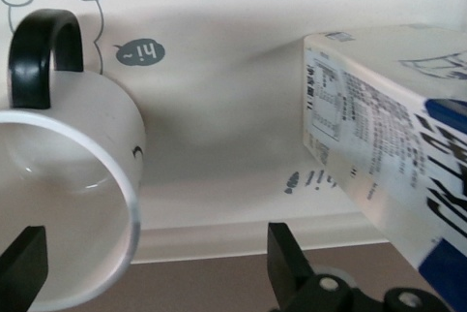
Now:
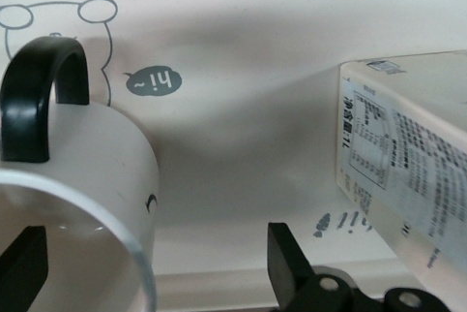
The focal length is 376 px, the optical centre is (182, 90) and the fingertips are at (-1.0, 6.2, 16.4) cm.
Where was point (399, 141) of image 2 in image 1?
[348, 97]
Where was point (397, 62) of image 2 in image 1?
[350, 33]
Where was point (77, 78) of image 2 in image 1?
[73, 47]
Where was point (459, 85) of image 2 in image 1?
[396, 48]
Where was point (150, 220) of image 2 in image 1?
[136, 165]
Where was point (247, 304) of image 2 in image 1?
[224, 254]
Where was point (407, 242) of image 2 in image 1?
[354, 182]
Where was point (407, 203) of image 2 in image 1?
[354, 150]
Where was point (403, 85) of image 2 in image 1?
[350, 49]
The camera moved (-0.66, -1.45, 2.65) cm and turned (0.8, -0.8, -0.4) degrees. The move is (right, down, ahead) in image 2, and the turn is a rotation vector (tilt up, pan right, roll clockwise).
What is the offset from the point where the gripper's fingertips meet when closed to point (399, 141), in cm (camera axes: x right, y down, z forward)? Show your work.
Match in image 1: (348, 97)
Lens distortion: small
Without the rotation = (348, 97) rotated by (-0.8, 0.8, 0.4) degrees = (354, 103)
Disparity in x = 354 - 399 = -45 px
Pixels from centre = 354 - 182 = 172 px
Depth = (focal length × move right - pixels from centre × move ahead) / disparity = (376 × (-0.66) - 172 × 2.65) / (-45) = (-248.16 - 455.8) / (-45) = -703.96 / (-45) = 15.6 cm
Right of the camera = (x - centre x) × depth / focal length = (399 - 182) × 15.6 / 376 = 9.0 cm
Down from the camera = (y - centre y) × depth / focal length = (141 - 90) × 15.6 / 376 = 2.1 cm
Offset = (right, down, depth) - fingertips = (9.0, 2.1, 15.6) - (-1.0, 6.2, 16.4) = (10.0, -4.1, -0.8) cm
Between the fingers? no
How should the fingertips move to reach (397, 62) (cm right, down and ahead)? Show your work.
Match in image 1: (350, 33)
Lens distortion: small
Without the rotation = (350, 33) rotated by (-0.8, 0.8, 0.4) degrees = (356, 39)
Disparity in x = 356 - 397 = -41 px
Pixels from centre = 356 - 182 = 174 px
Depth = (focal length × move right - pixels from centre × move ahead) / disparity = (376 × (-0.66) - 174 × 2.65) / (-41) = (-248.16 - 461.1) / (-41) = -709.26 / (-41) = 17.3 cm
Right of the camera = (x - centre x) × depth / focal length = (397 - 182) × 17.3 / 376 = 9.9 cm
Down from the camera = (y - centre y) × depth / focal length = (62 - 90) × 17.3 / 376 = -1.3 cm
Offset = (right, down, depth) - fingertips = (9.9, -1.3, 17.3) - (-1.0, 6.2, 16.4) = (10.9, -7.5, 0.9) cm
Between the fingers? no
